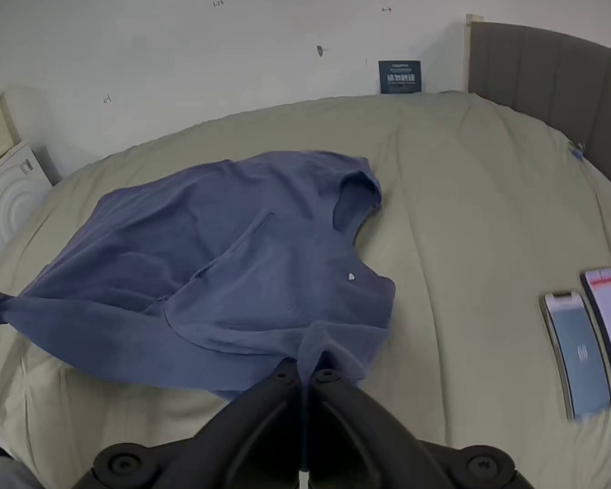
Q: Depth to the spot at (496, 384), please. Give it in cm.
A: 15.9
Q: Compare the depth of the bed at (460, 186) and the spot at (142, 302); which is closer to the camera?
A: spot at (142, 302)
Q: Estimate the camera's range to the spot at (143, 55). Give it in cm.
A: 74.5
